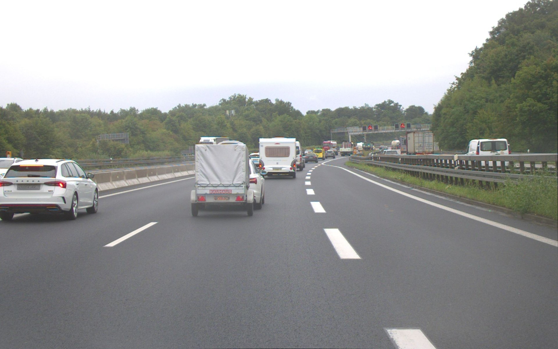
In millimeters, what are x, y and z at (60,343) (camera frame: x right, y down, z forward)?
(-1766, 1394, 8098)

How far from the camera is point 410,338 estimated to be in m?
8.32

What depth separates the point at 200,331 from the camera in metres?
8.65

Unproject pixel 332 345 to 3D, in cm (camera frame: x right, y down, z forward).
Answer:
(44, 140, 802)

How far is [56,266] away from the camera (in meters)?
13.8

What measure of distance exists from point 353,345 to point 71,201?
15.6m

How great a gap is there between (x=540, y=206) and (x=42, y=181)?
11772 millimetres

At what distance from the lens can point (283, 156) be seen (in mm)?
61346

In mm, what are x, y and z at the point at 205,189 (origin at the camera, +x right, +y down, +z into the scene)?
(-1725, 438, 23823)

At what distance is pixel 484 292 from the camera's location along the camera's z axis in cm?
1106

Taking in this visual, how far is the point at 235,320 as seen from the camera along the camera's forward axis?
917 centimetres

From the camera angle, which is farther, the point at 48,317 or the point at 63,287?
the point at 63,287

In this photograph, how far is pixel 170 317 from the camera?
30.7 feet

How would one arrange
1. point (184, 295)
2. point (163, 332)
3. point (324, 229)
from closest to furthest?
point (163, 332) → point (184, 295) → point (324, 229)

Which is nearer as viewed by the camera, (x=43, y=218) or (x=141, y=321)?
(x=141, y=321)

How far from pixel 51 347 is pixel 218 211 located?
15.9 meters

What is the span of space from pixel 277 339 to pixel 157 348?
1043 millimetres

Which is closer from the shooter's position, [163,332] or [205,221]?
[163,332]

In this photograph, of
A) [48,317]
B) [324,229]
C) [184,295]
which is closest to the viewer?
[48,317]

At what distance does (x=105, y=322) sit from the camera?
9160 millimetres

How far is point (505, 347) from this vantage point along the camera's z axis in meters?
7.81

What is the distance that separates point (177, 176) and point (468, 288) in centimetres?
5197

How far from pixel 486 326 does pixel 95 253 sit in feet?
26.2
